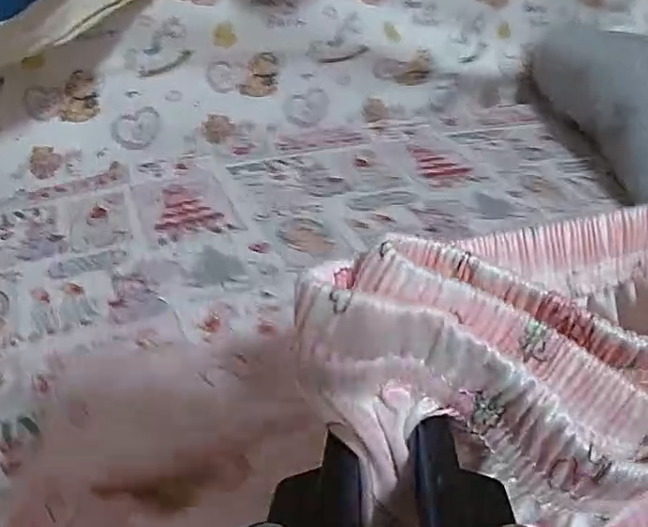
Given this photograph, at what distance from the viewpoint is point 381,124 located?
440mm

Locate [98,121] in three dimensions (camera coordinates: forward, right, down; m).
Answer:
(0.372, -0.158, -0.098)

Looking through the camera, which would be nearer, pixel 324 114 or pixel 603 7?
pixel 324 114

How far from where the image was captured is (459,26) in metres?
0.451

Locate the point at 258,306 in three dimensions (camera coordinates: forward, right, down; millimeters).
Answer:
(263, -30, 19)

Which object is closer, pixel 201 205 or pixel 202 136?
pixel 201 205

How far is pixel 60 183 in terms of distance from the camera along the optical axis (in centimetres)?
35.4

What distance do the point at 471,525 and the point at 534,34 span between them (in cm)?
51.2

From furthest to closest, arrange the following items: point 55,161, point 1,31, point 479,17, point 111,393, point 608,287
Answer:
point 479,17
point 55,161
point 1,31
point 111,393
point 608,287

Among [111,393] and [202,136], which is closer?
[111,393]

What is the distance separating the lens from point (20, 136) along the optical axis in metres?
0.344

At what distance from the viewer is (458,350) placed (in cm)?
10.0

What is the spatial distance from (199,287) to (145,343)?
0.043 metres

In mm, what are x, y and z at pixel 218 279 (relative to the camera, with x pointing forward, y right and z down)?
(278, -51, 7)

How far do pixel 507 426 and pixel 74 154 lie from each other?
1.173ft

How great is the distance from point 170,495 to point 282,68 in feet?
1.039

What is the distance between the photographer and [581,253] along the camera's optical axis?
0.434ft

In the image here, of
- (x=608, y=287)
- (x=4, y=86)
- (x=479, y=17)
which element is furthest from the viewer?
(x=479, y=17)

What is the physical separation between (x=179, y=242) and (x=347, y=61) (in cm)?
20.7

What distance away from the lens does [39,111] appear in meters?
0.345

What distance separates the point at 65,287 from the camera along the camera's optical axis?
26.6 cm

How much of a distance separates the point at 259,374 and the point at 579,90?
0.349 meters

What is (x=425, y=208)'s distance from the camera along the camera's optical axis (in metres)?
0.341
